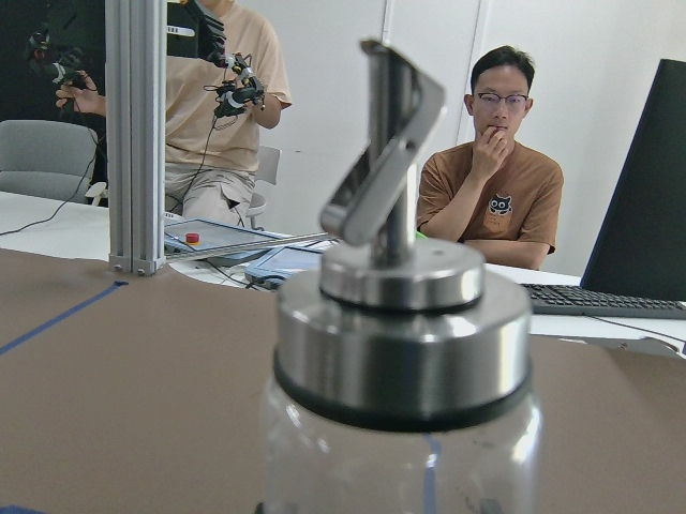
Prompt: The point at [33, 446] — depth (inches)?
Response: 13.4 inches

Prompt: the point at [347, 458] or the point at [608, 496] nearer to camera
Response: the point at [347, 458]

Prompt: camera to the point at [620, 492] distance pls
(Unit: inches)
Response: 14.4 inches

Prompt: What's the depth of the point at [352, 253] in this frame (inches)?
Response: 8.8 inches

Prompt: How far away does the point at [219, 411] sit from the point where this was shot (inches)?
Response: 15.8 inches

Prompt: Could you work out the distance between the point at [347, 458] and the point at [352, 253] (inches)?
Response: 3.4 inches

